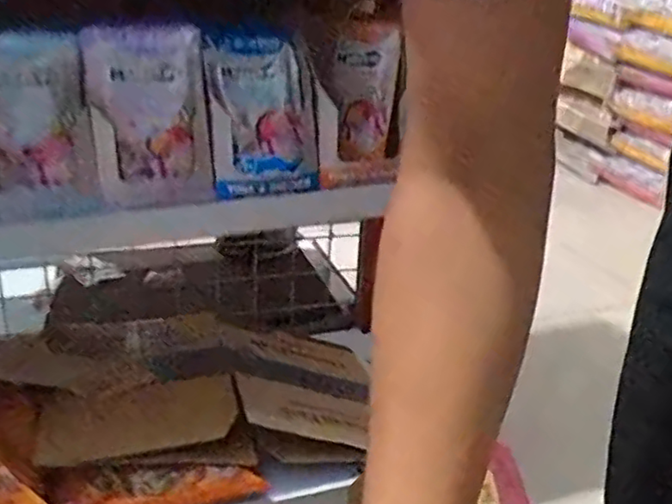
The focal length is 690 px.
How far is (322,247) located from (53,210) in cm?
49.8

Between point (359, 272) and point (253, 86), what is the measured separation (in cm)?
47.4

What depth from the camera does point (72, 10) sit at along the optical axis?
0.510m

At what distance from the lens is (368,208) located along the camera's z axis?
61.8 cm

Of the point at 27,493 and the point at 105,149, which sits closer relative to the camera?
the point at 105,149

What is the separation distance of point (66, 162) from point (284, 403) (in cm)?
33.1

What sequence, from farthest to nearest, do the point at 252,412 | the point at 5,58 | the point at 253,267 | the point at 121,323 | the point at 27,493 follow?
the point at 253,267
the point at 121,323
the point at 252,412
the point at 27,493
the point at 5,58

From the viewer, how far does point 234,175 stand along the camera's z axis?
560mm

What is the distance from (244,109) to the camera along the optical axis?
0.575 meters

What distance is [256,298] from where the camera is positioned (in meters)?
0.943

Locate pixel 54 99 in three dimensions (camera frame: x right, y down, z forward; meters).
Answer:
(-0.220, -0.119, 0.536)

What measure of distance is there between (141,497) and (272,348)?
0.248m

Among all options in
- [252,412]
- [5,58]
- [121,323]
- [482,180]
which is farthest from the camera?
[121,323]

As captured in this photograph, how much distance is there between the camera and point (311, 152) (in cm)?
57.8

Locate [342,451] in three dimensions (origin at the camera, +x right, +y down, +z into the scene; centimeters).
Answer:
(0.6, 20.2, 69.1)

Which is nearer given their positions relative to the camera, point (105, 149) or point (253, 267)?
point (105, 149)

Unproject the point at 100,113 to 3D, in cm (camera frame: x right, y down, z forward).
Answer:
(-17.6, -10.4, 51.1)

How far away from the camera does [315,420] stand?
0.699 metres

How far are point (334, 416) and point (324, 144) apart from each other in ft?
0.965

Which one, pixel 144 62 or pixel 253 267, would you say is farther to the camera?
pixel 253 267

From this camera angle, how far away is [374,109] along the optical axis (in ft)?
2.009

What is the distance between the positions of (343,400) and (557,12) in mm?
529

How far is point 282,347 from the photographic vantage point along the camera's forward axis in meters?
0.850
